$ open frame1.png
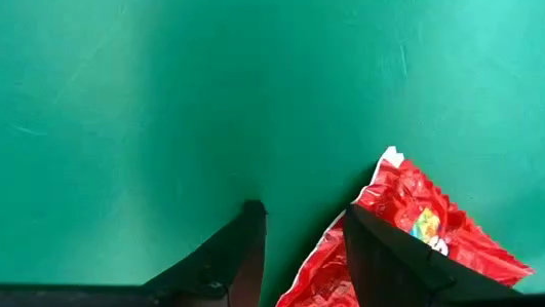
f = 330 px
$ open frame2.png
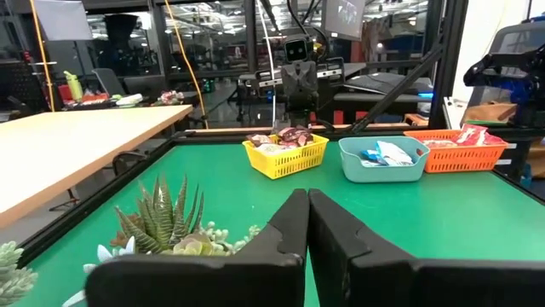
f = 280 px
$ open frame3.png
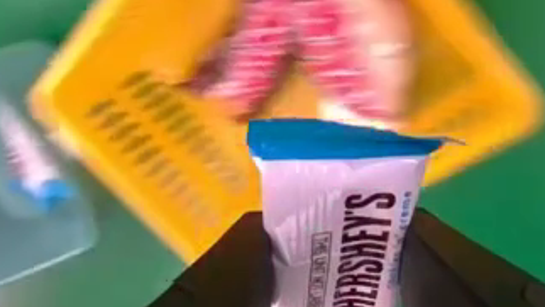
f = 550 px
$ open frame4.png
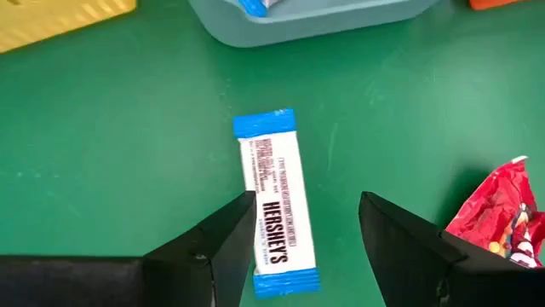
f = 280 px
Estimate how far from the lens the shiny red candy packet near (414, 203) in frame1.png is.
That's 11.2cm.

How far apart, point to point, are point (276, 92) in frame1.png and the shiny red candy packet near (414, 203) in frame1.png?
approx 6.0cm

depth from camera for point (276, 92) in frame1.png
About 9.8cm from the camera.

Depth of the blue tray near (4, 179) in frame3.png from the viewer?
Roughly 34.9cm.

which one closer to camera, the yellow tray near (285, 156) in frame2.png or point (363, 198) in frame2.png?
It looks like point (363, 198) in frame2.png is nearer.

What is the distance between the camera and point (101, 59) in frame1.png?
It's 8.5cm away.

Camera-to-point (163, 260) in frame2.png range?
Maybe 3.6cm.

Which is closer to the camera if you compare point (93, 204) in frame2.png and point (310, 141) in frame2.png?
Point (93, 204) in frame2.png is nearer the lens.

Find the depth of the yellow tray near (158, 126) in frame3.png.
It's 24.8cm away.

